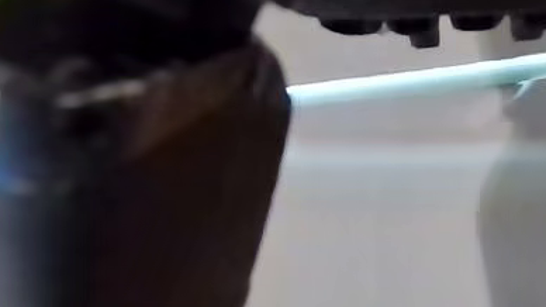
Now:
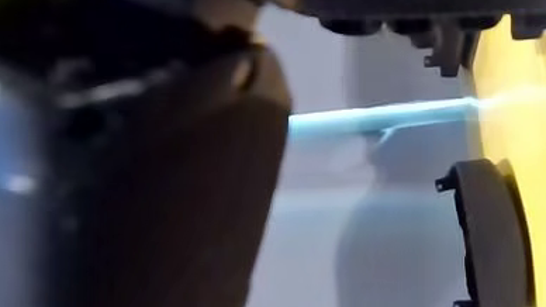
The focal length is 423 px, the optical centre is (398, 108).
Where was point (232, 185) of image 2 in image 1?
on the gripper
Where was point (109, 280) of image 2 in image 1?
on the gripper
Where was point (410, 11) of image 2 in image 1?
on the gripper
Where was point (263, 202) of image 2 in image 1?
on the gripper
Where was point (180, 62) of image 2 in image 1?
on the gripper
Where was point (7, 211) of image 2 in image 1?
on the gripper
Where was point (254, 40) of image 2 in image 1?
on the gripper
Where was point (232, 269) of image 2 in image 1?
on the gripper
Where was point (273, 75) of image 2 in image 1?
on the gripper
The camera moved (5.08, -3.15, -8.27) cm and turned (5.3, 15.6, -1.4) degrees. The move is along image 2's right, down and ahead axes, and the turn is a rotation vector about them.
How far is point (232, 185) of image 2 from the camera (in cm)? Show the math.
In image 1: it moves with the camera, so can't triangulate
Depth by eye ≈ 5.7 cm
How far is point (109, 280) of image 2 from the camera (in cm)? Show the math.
In image 1: it moves with the camera, so can't triangulate
Depth by eye ≈ 4.3 cm
